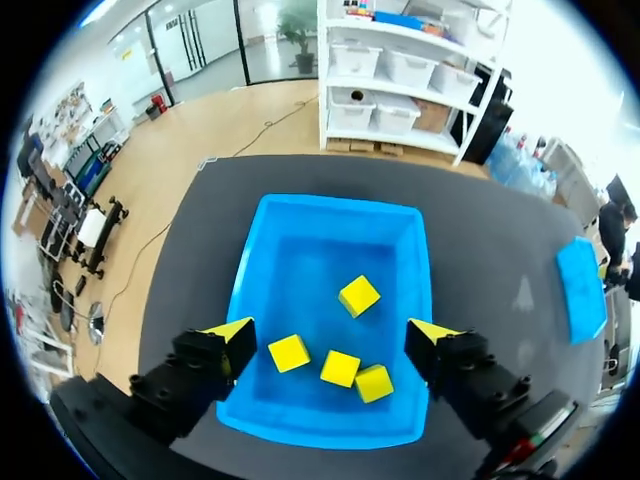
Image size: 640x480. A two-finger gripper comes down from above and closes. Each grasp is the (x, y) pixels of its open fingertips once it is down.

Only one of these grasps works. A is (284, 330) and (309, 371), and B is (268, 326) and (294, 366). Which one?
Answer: A

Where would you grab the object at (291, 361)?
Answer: [[268, 361], [315, 344]]

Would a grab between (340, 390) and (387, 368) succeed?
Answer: No

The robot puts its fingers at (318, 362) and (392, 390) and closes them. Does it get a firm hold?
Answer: No

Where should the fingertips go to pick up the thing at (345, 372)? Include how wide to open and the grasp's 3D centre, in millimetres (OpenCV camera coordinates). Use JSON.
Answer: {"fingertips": [[352, 412], [368, 345]], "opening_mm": 79, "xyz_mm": [32, 140, 185]}

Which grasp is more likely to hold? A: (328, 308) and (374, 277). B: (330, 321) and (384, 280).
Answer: A

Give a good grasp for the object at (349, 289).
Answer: [[338, 314], [375, 285]]

